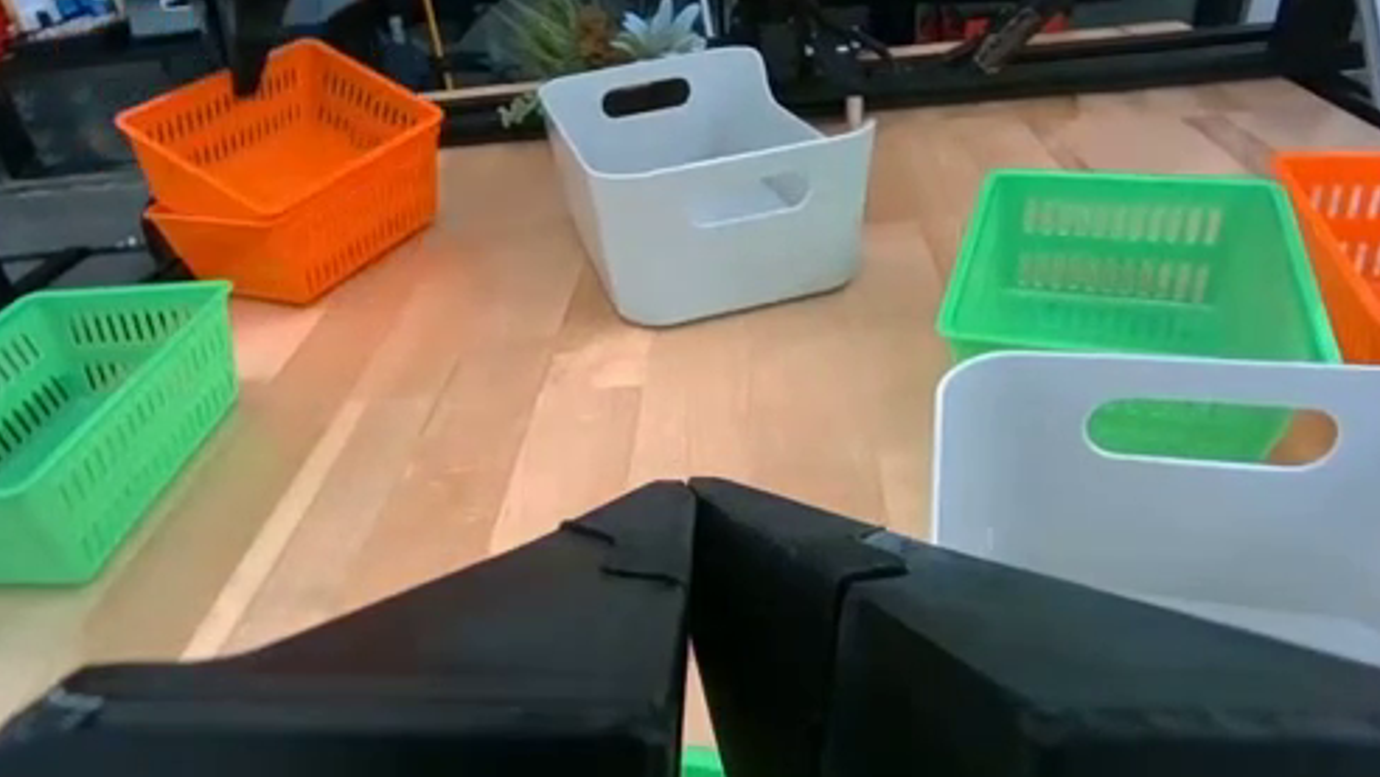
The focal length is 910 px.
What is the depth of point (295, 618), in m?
0.317
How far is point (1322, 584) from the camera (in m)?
0.254
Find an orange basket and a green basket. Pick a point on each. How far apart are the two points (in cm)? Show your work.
Orange basket: at (321, 144), depth ≈ 62.0 cm
Green basket: at (26, 424), depth ≈ 42.9 cm
Gap across the image ≈ 19.8 cm
Depth gap = 62.0 - 42.9 = 19.1 cm
Straight-line distance = sqrt(gap across the image^2 + depth gap^2) = sqrt(19.8^2 + 19.1^2) = 27.5 cm
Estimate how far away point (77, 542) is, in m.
0.336
